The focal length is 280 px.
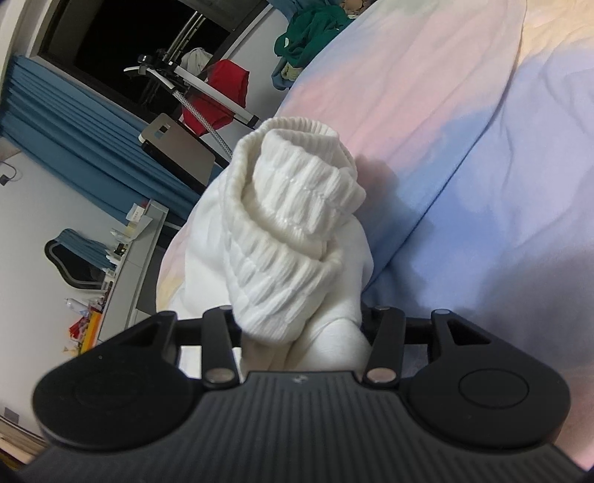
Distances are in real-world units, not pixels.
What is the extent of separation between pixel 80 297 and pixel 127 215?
684mm

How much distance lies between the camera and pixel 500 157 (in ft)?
0.485

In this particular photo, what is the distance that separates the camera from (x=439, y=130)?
199 mm

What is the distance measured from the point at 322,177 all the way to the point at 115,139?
197.4 centimetres

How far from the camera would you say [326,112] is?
363 millimetres

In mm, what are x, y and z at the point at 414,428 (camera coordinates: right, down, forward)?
(22, 40, 42)

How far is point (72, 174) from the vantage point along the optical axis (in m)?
1.536

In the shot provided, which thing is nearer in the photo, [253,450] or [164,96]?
[253,450]

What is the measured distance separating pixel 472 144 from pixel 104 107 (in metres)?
1.982

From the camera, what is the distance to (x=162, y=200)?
1.819m

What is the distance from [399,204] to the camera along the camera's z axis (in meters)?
0.198

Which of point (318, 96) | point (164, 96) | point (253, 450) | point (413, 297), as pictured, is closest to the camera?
point (253, 450)

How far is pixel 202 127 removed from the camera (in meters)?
1.226

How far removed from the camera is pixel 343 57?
1.288 feet

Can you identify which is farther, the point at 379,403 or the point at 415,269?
the point at 415,269

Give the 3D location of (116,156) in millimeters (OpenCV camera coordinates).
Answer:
(-1314, -531, 1568)

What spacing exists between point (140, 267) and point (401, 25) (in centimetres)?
160.1

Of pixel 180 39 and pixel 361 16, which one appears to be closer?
pixel 361 16

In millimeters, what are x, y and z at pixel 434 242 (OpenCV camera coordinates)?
(83, 7, 161)

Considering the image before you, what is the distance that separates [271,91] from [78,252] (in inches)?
64.89

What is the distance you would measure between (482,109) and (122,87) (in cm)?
219.6

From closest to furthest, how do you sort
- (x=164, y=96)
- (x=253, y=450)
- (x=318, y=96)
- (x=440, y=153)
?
(x=253, y=450), (x=440, y=153), (x=318, y=96), (x=164, y=96)

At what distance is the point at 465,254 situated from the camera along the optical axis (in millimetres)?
141
